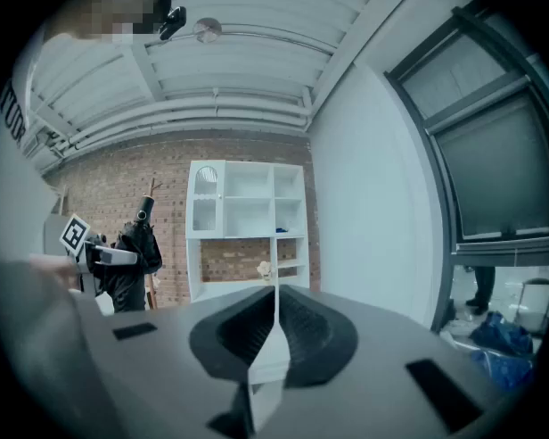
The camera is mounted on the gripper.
camera-to-spot at pixel (282, 204) distance (centimeters): 136.6
camera-to-spot at pixel (373, 145) distance (centimeters): 77.2
range the spot at pixel (373, 145) to the spot at pixel (299, 199) (centimeters): 73.6
farther object (the spot at pixel (249, 177) | the spot at pixel (345, 236)): spot at pixel (249, 177)
depth to the spot at pixel (389, 148) (centimeters): 65.9
the spot at pixel (345, 236) distance from the spot at pixel (282, 204) (centimeters): 67.4
spatial distance the spot at pixel (389, 148) to the spot at pixel (249, 177) (centimeters): 121.2
camera depth of the spot at pixel (299, 199) (centimeters): 119.5
